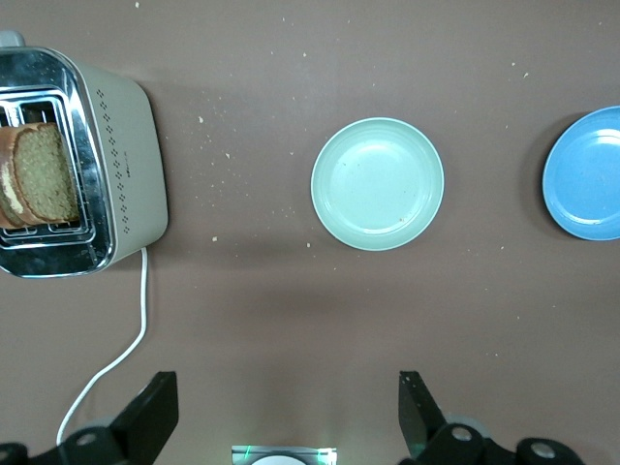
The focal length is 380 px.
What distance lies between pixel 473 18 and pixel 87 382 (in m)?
0.86

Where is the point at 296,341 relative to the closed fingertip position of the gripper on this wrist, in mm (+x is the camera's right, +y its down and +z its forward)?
(-18, 118, 480)

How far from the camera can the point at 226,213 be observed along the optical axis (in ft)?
1.96

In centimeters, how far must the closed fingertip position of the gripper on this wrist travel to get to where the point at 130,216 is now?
37.9

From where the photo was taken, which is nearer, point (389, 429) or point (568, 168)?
point (568, 168)

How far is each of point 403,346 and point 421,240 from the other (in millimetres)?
188

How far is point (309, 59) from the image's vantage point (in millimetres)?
543

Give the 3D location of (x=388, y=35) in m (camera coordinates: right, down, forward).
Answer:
(0.108, -0.289, 0.534)

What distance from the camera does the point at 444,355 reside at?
2.120ft

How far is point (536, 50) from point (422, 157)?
0.716ft

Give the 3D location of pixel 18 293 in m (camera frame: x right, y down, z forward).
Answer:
(-0.500, 0.096, 0.632)

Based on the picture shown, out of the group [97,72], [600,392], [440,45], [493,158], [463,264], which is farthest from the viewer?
[600,392]

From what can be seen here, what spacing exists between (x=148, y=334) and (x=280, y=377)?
0.24m

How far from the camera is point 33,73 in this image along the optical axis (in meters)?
0.38

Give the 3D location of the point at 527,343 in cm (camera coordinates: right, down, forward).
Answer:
(36.8, 18.3, 63.9)

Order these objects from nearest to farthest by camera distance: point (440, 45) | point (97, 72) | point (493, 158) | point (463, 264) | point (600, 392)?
point (97, 72), point (440, 45), point (493, 158), point (463, 264), point (600, 392)

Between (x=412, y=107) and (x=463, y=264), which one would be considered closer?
(x=412, y=107)

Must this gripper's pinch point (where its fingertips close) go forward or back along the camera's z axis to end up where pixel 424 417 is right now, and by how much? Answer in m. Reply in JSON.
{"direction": "back", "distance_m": 0.049}

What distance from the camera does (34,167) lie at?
382 millimetres

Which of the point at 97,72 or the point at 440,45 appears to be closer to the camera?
the point at 97,72

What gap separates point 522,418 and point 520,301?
0.745 ft

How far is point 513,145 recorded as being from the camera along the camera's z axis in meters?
0.56

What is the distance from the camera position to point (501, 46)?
0.54 m

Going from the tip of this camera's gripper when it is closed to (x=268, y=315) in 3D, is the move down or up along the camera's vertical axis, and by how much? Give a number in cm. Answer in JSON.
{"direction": "down", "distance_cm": 7.0}

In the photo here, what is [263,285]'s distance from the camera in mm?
622

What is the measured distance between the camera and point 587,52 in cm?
53.5

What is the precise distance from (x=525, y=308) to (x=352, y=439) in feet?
1.27
